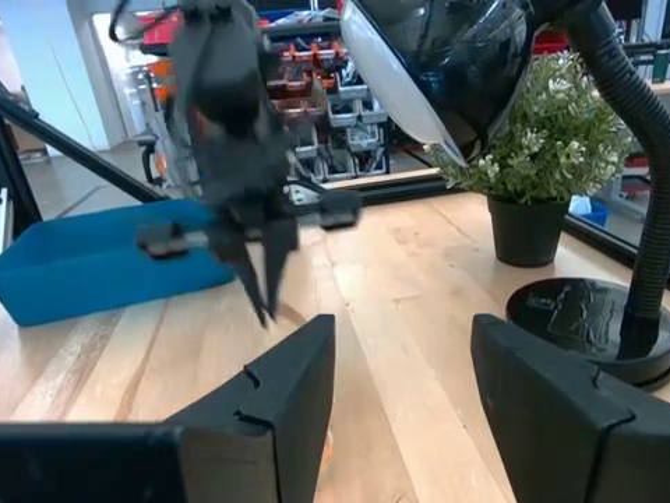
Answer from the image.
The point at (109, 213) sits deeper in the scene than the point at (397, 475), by 0.360 m.
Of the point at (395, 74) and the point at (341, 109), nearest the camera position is the point at (395, 74).
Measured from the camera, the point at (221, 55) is 0.312 m away.
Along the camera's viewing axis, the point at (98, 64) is 4.804 m out.
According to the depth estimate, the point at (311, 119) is 2.236 m from the camera.
